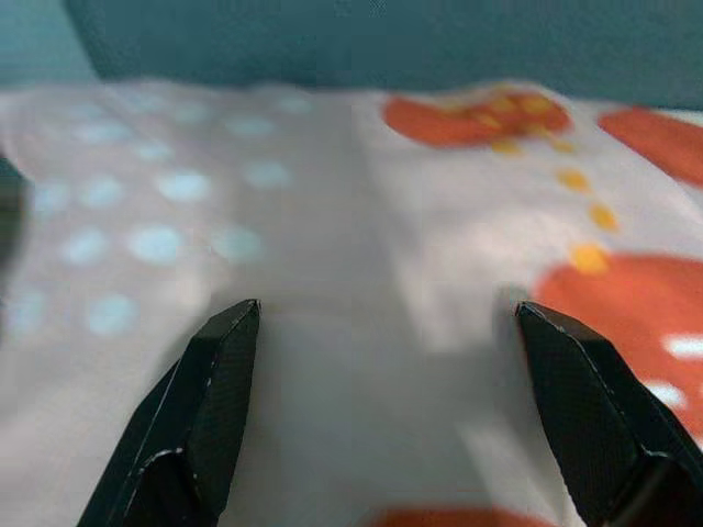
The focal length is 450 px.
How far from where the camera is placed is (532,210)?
0.136m

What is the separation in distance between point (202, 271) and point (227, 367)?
4.5 cm

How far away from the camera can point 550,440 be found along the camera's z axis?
9.0 cm

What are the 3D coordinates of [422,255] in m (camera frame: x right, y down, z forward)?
(0.020, -0.001, 0.128)

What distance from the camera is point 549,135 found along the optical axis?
0.572ft

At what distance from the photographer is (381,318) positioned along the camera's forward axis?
4.46 inches

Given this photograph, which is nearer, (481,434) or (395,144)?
(481,434)

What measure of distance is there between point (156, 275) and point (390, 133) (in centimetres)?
10.4

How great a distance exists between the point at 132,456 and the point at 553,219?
0.123m

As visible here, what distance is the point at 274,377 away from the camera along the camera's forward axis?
0.101 m

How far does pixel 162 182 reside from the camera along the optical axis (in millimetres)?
139

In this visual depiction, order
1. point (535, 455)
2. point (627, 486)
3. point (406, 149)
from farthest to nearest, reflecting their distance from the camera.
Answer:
point (406, 149), point (535, 455), point (627, 486)

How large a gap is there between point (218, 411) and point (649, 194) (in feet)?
0.476

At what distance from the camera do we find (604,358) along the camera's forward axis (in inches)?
3.12

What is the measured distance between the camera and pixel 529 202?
0.454 ft

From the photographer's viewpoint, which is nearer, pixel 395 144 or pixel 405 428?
pixel 405 428

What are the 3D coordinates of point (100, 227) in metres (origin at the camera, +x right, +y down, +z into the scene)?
(-0.073, -0.008, 0.127)
